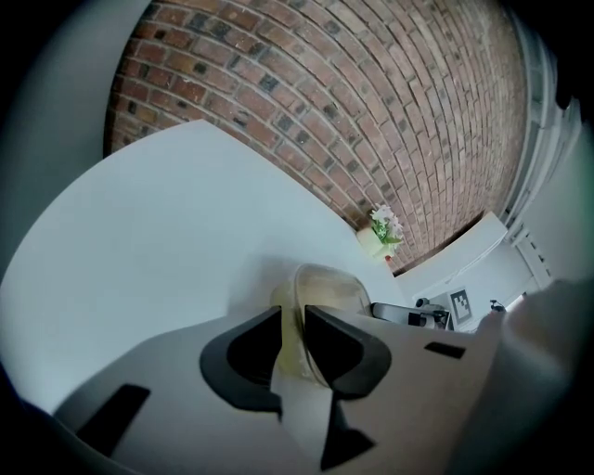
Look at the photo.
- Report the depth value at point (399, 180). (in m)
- Approximately 0.49 m.
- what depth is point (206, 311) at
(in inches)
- It's about 4 in away.
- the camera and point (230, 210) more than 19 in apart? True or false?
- False.
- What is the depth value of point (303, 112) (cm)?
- Point (303, 112) sits about 31 cm away.
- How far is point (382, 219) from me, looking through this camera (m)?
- It's roughly 0.50 m from the lens.
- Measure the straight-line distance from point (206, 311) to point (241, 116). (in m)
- About 0.44 m apart.
